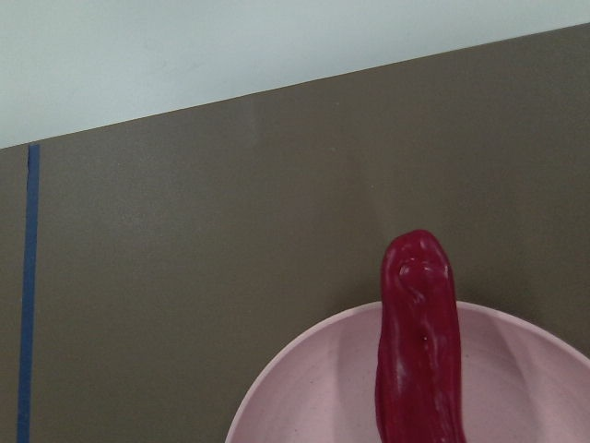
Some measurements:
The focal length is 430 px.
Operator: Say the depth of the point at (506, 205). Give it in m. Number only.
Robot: 0.225
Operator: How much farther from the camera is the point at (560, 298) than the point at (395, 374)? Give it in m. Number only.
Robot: 0.039
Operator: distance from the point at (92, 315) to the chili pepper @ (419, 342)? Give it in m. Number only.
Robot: 0.214
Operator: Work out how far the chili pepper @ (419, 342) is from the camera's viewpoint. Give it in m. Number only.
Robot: 0.173
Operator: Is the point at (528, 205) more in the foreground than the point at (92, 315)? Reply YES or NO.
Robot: YES.
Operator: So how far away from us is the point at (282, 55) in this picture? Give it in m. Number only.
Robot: 0.382
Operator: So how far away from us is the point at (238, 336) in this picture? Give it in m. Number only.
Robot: 0.253
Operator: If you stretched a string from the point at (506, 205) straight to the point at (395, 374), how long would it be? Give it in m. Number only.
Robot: 0.112
